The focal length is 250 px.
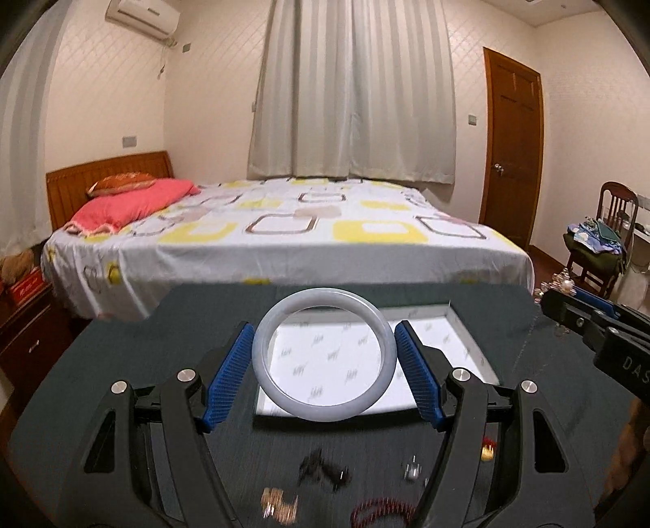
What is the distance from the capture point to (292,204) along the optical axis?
107.1 cm

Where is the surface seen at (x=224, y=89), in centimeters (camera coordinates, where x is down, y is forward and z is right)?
(-145.3, 161.2, -84.5)

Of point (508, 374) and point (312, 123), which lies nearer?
point (508, 374)

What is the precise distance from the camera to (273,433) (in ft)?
0.800

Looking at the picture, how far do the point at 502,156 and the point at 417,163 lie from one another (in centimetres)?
93.6

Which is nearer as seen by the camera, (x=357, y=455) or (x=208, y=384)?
(x=208, y=384)

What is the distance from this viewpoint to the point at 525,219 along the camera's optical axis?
2.004 metres

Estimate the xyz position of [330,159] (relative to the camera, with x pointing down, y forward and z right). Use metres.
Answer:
(-0.784, 1.790, 0.041)

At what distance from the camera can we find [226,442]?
223mm

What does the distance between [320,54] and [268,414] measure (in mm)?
2133

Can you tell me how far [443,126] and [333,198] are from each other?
4.312 ft

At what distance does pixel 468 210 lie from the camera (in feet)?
6.564

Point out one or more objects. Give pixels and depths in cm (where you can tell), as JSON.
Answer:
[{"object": "pale jade-like bangle", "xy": [323, 414]}, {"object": "shallow tray", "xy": [473, 345], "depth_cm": 34.0}]

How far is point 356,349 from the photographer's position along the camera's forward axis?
38.0 cm

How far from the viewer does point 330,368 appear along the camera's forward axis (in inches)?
13.53

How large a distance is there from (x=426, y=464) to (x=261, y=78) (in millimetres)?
2251

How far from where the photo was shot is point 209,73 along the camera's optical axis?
152.7 centimetres
